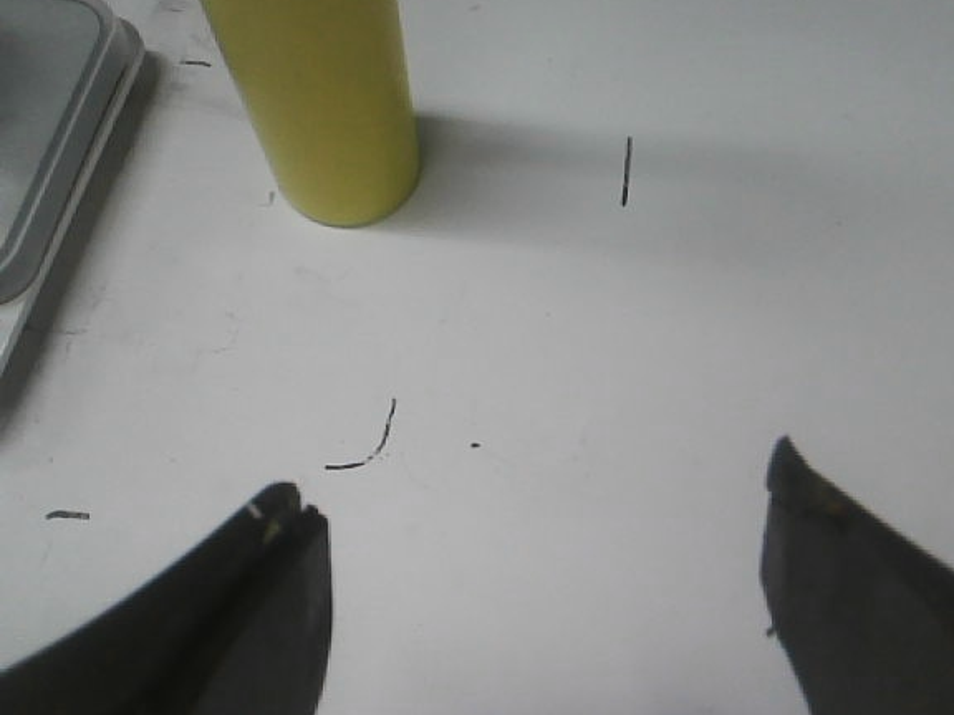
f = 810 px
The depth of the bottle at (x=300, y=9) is 0.242 m.
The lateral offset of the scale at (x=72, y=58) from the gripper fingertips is 0.192 m to the left.
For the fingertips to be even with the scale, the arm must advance 0.255 m.
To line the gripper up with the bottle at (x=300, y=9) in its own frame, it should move 0.070 m to the left and 0.070 m up.
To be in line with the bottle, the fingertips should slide 0.070 m to the left.
